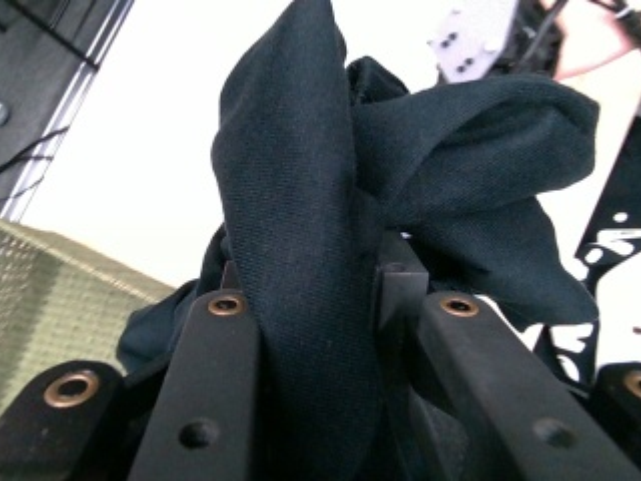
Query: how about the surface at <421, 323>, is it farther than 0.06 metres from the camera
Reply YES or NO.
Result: YES
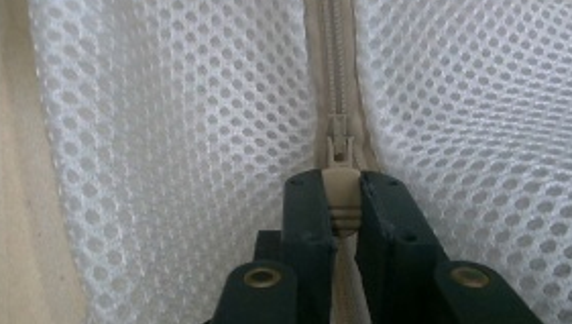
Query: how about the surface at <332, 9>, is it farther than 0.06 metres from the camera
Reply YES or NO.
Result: YES
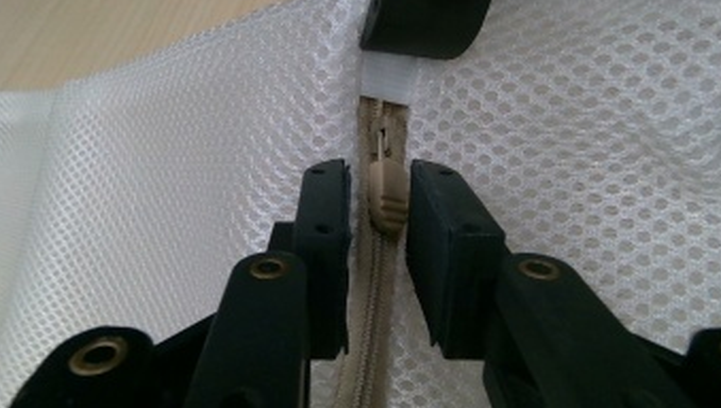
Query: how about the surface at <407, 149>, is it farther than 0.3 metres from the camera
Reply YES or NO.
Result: NO
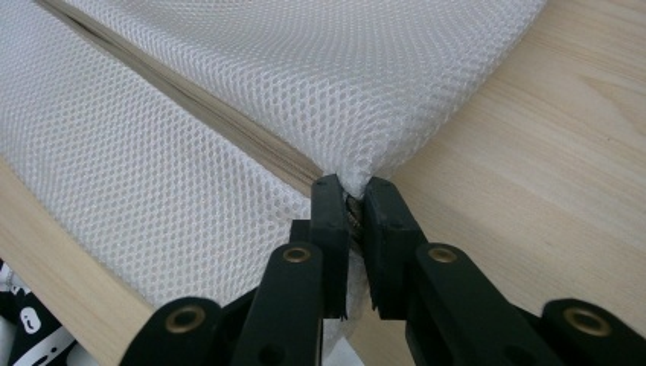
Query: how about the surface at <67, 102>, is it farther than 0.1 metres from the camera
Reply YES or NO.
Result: YES
